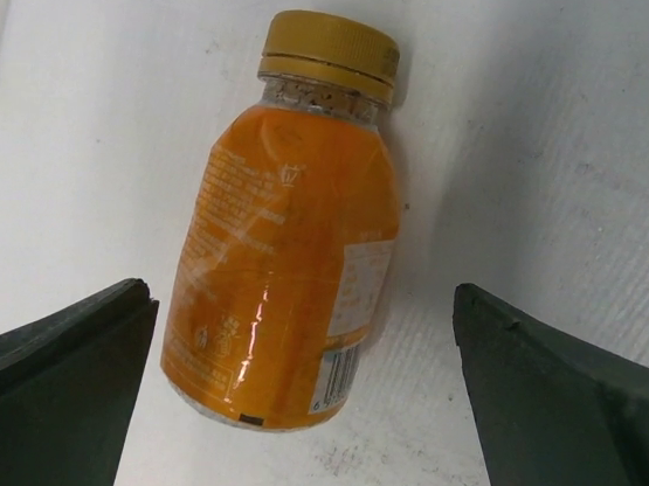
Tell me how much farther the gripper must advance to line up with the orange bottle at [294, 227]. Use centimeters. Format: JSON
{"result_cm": 0.5}
